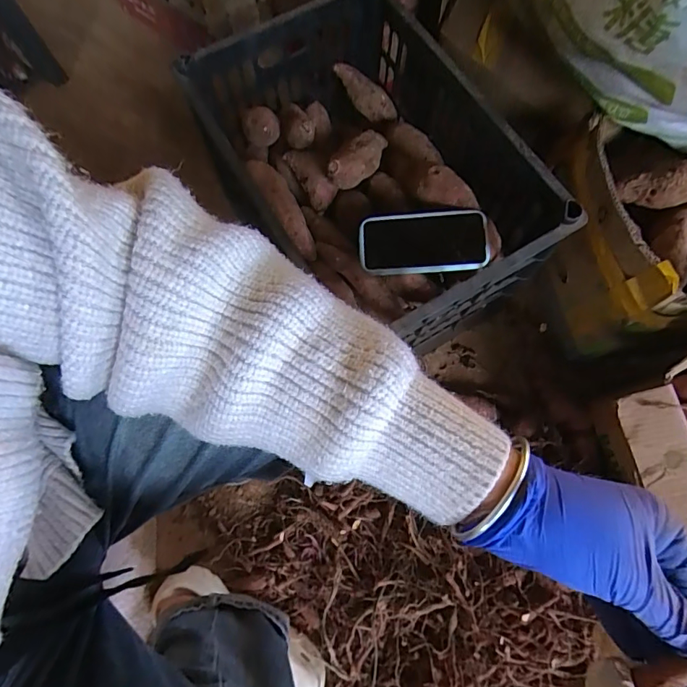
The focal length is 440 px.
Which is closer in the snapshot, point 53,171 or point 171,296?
point 53,171

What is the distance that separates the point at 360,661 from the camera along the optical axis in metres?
0.607

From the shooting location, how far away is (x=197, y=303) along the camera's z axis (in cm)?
22.2

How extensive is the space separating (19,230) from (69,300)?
33 mm

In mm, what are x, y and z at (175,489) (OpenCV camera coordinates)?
(-141, 122, 367)

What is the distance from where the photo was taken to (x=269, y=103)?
0.701 meters

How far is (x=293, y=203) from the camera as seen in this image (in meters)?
0.639

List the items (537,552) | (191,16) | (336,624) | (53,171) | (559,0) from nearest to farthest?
(53,171) → (537,552) → (559,0) → (336,624) → (191,16)

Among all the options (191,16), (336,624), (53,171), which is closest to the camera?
(53,171)

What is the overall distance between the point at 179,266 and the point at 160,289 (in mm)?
15

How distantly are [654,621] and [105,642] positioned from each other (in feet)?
1.287

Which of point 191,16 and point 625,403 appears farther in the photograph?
point 191,16

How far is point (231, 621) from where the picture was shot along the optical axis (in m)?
0.539

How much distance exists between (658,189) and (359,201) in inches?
16.42

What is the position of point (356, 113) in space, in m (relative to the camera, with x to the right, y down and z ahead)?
(0.023, -0.410, 0.780)

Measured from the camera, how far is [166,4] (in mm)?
889

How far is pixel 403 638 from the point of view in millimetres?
600

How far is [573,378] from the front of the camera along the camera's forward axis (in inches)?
29.57

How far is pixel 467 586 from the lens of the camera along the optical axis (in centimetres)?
59.9

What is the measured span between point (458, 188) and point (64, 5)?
3.976 ft

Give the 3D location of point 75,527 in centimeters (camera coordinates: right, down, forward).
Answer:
(-19.2, 13.2, 31.4)

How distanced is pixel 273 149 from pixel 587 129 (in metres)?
0.478

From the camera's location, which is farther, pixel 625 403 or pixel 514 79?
pixel 514 79
